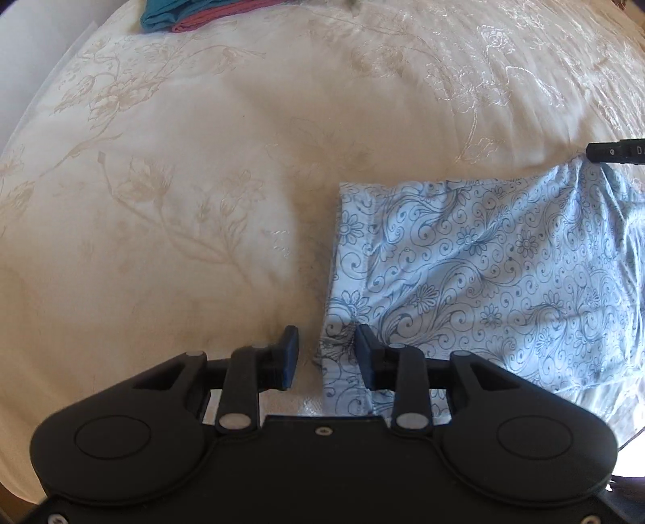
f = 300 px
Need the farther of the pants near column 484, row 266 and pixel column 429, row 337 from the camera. the pants near column 484, row 266
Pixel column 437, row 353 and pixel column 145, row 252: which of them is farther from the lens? pixel column 145, row 252
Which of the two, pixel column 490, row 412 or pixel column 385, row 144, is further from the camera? pixel column 385, row 144
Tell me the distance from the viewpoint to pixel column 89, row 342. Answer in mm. 145 millimeters
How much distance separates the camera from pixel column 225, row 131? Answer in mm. 203 millimeters
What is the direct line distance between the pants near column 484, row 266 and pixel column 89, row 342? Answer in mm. 261 millimeters
